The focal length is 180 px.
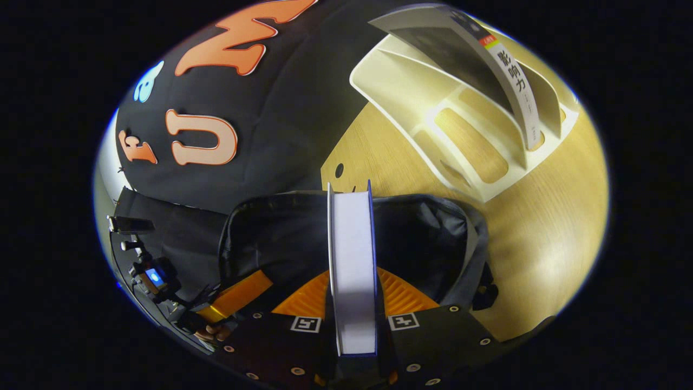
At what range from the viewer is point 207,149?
45.9 centimetres

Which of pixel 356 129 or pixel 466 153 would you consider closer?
pixel 466 153

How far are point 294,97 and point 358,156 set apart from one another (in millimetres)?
291

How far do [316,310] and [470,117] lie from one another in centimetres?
34.3

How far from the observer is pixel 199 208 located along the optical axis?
71.3 centimetres

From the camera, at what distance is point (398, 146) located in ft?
1.198

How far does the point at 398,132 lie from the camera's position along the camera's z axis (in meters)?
0.369

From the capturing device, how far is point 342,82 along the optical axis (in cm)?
41.1

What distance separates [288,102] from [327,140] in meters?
0.242

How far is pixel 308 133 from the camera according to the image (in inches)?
22.48

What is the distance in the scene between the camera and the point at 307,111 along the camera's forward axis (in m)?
0.484

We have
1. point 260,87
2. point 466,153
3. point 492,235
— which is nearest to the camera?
point 492,235

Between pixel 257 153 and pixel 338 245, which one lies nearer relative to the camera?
pixel 338 245

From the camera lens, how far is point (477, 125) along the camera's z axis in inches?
7.70

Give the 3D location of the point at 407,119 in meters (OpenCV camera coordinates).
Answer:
(0.114, -0.172, 0.283)

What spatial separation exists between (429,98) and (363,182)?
298 mm

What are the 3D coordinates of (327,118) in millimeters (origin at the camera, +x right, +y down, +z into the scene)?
(-68, -317, 537)

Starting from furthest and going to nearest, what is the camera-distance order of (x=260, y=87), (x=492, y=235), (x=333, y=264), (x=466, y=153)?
(x=260, y=87) > (x=466, y=153) > (x=492, y=235) > (x=333, y=264)

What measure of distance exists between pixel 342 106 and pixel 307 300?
0.592 meters

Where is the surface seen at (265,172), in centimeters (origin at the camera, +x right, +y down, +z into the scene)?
(-35.8, -13.5, 68.5)

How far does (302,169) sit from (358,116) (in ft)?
1.178

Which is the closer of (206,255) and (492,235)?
(492,235)

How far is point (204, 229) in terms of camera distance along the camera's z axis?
2.140 feet
